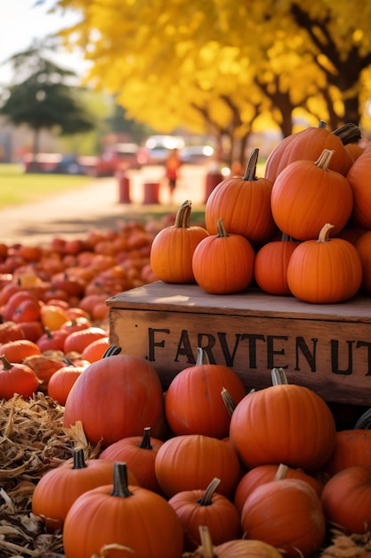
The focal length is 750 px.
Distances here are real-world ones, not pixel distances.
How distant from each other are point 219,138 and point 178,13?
88.7 feet

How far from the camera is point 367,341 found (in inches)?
113

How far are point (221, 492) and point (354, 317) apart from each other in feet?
2.77

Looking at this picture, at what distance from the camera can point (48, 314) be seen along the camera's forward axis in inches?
209

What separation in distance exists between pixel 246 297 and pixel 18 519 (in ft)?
4.45

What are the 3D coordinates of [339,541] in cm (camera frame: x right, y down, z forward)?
(44, 75, 215)

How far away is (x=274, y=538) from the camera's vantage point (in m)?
2.14

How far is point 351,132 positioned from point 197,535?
89.8 inches

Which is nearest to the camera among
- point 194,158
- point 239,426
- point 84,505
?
point 84,505

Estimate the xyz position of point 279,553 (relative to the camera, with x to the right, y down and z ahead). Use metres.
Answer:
(0.26, 0.77, 2.11)

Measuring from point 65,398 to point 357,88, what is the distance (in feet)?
33.2

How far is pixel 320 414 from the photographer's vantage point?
2553 millimetres

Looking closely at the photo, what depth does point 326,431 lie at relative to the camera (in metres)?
2.54

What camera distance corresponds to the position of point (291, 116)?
19812mm

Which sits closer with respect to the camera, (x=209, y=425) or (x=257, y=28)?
(x=209, y=425)

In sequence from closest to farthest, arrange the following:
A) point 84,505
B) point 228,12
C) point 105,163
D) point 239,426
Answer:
point 84,505 < point 239,426 < point 228,12 < point 105,163

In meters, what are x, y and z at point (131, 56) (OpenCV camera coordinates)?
(-1.14, -4.68, 15.85)

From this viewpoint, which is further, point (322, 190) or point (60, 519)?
point (322, 190)

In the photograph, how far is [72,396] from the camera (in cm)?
297

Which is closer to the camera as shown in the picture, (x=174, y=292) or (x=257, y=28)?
(x=174, y=292)

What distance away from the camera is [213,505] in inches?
87.2

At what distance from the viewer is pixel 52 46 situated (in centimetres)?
6756

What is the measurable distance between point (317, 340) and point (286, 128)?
54.8 feet
